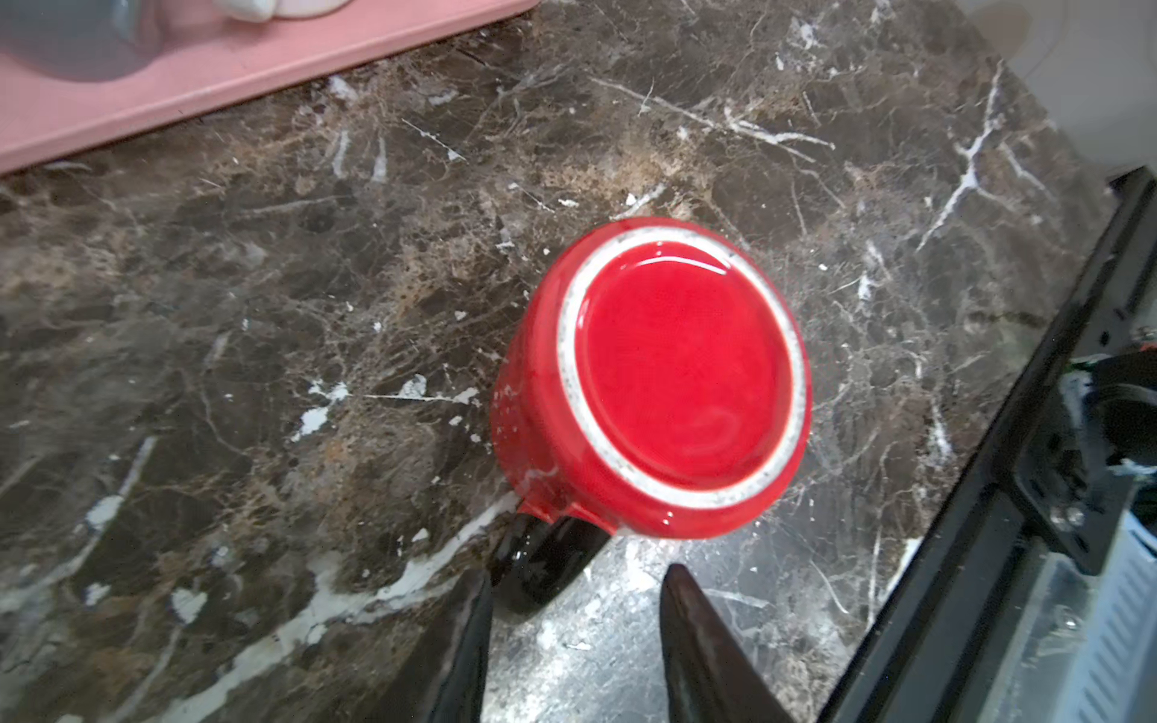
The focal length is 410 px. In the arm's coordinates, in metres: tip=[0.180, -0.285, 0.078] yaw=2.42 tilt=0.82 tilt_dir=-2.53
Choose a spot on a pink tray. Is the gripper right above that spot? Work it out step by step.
Pink tray: at (226, 61)
Spot straight below the gripper: (530, 564)
Offset right in the image ≈ -0.140 m
Offset up in the image ≈ 0.194 m
Image right, in the arm's axes = (cos(yaw), sin(yaw)) = (cos(2.42), sin(2.42)) = (-0.751, 0.661)
Image up, in the arm's axes = (-sin(yaw), cos(yaw)) = (-0.661, -0.751)
Move = offset right × image right + offset up × image up = -0.140 × (-0.751, 0.661) + 0.194 × (-0.661, -0.751) = (-0.023, -0.238) m
Goal = tip + move = (0.180, -0.285) + (-0.023, -0.238) = (0.157, -0.523) m
Distance to move = √((-0.023)² + (-0.238)²) = 0.239 m
Lined up (within 0.02 m)? 0.239 ≥ 0.02, so no
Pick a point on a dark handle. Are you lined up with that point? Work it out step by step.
Dark handle: at (524, 585)
Spot straight below the gripper: (530, 564)
Offset right in the image ≈ -0.001 m
Offset up in the image ≈ -0.008 m
Image right, in the arm's axes = (cos(yaw), sin(yaw)) = (cos(2.42), sin(2.42)) = (-0.751, 0.661)
Image up, in the arm's axes = (-sin(yaw), cos(yaw)) = (-0.661, -0.751)
Move = offset right × image right + offset up × image up = -0.001 × (-0.751, 0.661) + (-0.008) × (-0.661, -0.751) = (0.006, 0.005) m
Goal = tip + move = (0.180, -0.285) + (0.006, 0.005) = (0.186, -0.280) m
Distance to move = √(0.006² + 0.005²) = 0.008 m
Lined up (within 0.02 m)? 0.008 < 0.02, so yes
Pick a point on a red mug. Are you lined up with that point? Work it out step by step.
Red mug: at (652, 400)
Spot straight below the gripper: (530, 564)
Offset right in the image ≈ 0.018 m
Offset up in the image ≈ 0.041 m
Image right, in the arm's axes = (cos(yaw), sin(yaw)) = (cos(2.42), sin(2.42)) = (-0.751, 0.661)
Image up, in the arm's axes = (-sin(yaw), cos(yaw)) = (-0.661, -0.751)
Move = offset right × image right + offset up × image up = 0.018 × (-0.751, 0.661) + 0.041 × (-0.661, -0.751) = (-0.041, -0.019) m
Goal = tip + move = (0.180, -0.285) + (-0.041, -0.019) = (0.139, -0.304) m
Distance to move = √((-0.041)² + (-0.019)²) = 0.045 m
Lined up (within 0.02 m)? 0.045 ≥ 0.02, so no
